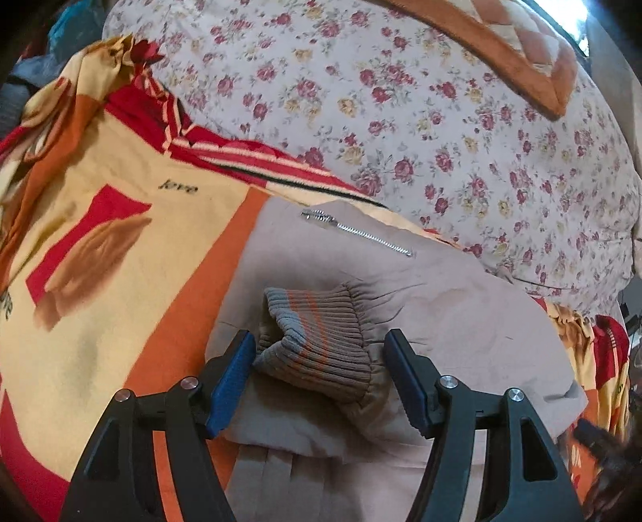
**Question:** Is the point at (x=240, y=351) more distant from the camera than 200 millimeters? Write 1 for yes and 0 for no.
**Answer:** 0

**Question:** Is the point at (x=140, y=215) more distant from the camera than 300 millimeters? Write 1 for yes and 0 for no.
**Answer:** 0

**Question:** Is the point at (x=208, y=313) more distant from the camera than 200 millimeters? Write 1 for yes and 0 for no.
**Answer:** 0

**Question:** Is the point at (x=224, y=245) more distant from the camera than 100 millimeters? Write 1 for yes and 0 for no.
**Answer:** 1

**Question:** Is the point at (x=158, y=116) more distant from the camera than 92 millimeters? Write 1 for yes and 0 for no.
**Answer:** 1

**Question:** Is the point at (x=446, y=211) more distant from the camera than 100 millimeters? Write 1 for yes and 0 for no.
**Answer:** 1

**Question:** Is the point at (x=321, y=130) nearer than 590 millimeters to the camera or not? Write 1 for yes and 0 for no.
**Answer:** 1

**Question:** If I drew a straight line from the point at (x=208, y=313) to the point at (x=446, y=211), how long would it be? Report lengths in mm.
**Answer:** approximately 298 millimeters

